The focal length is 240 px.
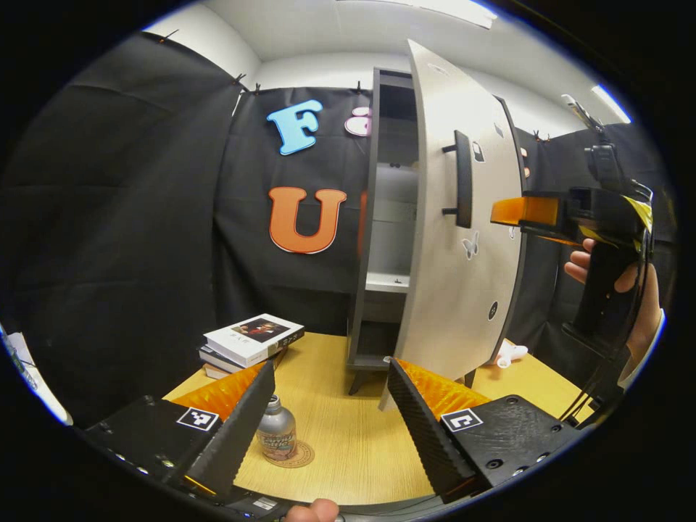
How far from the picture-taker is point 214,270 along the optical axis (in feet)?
2.713

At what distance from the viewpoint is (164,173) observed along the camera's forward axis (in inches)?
22.53

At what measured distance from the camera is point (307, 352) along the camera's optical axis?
683mm

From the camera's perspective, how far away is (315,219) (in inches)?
33.65

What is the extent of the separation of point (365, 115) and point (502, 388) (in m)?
1.336

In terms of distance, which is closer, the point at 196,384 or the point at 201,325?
the point at 196,384

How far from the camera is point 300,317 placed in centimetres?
87.6

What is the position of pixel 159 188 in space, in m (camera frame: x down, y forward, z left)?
(-0.295, 0.575, 0.658)

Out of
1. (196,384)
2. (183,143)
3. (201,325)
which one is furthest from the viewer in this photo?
(201,325)

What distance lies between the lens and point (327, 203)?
2.824ft

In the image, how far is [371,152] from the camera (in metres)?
0.410

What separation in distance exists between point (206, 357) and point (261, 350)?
0.155 metres

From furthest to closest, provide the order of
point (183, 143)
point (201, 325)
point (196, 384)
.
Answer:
point (201, 325), point (183, 143), point (196, 384)

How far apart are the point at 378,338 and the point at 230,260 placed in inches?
26.25

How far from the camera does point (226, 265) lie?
0.852 metres

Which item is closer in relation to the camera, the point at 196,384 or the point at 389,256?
the point at 196,384

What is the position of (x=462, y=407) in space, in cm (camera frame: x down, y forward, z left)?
(7.7, 7.8, -5.5)

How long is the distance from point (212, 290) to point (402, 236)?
757 millimetres

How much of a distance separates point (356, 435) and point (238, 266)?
78.9cm

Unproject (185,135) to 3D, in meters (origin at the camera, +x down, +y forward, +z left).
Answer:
(-0.543, 0.582, 0.604)

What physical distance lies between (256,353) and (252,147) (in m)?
0.897

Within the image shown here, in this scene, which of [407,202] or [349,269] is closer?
[407,202]

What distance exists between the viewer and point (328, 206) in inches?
33.86
